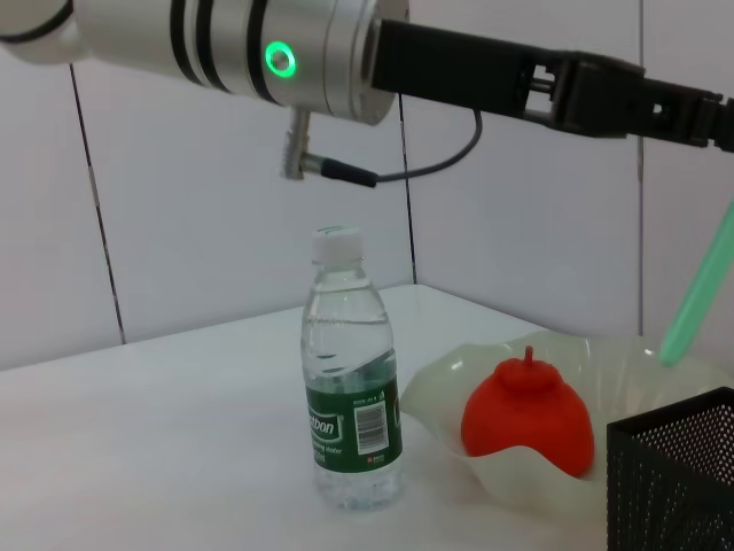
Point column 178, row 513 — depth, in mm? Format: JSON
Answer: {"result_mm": 460}
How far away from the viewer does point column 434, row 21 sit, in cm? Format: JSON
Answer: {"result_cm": 83.7}
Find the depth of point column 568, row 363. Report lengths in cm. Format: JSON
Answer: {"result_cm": 55.0}
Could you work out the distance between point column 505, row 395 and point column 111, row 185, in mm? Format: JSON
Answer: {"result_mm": 546}
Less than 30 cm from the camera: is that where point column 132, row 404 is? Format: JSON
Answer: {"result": false}
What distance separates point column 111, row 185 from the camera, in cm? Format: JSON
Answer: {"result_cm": 80.0}
